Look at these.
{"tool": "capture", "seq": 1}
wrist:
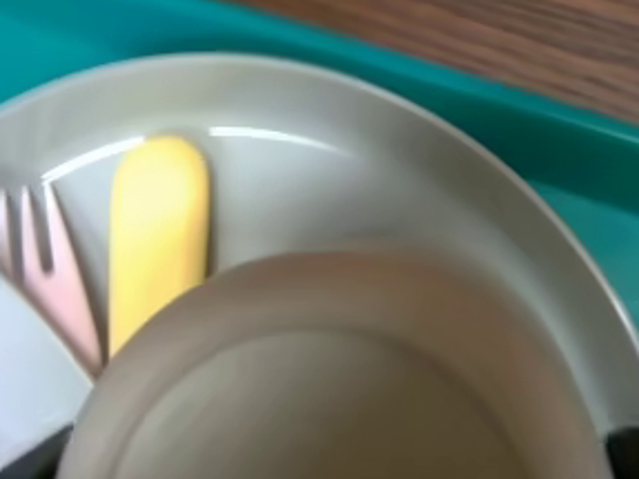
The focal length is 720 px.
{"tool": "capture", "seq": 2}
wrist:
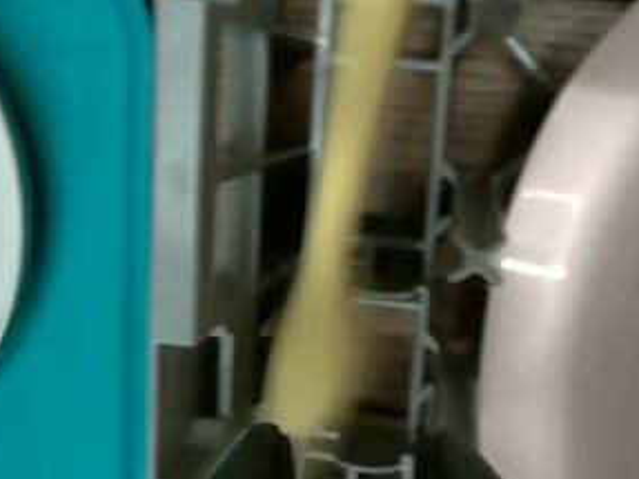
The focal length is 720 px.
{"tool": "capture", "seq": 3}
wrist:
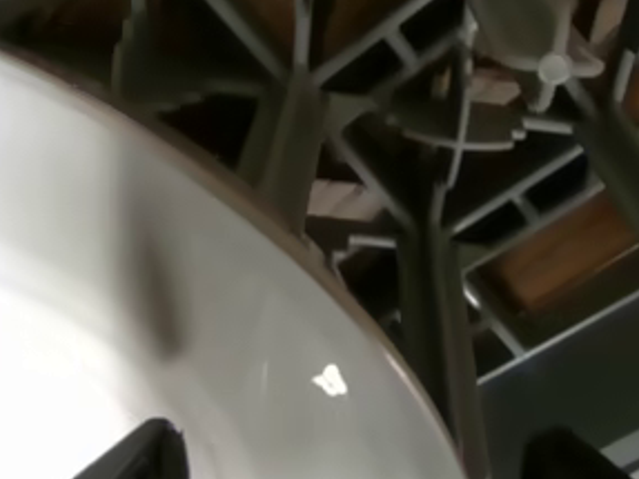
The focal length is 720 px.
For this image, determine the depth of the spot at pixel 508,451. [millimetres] 184 mm
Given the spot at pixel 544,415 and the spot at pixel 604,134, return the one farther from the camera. The spot at pixel 544,415
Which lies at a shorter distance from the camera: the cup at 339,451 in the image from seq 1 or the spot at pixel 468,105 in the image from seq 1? The cup at 339,451 in the image from seq 1
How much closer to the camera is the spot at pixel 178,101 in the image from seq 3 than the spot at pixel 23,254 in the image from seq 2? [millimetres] 86 mm
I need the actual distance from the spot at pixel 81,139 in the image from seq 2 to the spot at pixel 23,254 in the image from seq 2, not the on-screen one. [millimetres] 44 mm
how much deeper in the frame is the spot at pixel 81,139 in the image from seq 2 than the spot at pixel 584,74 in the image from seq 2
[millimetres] 87 mm
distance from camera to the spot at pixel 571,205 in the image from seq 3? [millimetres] 177 mm
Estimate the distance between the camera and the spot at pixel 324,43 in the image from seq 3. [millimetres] 166 mm
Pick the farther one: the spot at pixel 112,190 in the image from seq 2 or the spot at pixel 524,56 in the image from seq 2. The spot at pixel 112,190 in the image from seq 2
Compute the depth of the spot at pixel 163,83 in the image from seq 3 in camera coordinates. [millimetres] 161 mm
